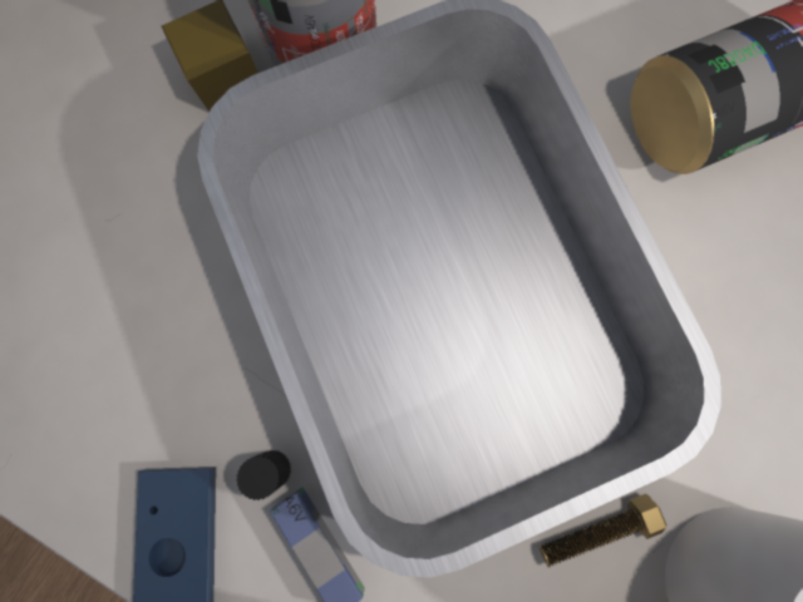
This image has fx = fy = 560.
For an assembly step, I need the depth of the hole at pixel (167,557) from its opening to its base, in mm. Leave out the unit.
8

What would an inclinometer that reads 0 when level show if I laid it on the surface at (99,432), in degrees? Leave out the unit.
0

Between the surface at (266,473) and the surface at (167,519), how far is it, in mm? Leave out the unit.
67

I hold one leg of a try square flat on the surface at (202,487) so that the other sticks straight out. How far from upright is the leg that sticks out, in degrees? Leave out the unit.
1

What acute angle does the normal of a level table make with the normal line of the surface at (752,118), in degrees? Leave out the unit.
46

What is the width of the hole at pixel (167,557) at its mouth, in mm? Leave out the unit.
20

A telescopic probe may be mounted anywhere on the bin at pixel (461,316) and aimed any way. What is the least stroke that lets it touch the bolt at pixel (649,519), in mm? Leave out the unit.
21

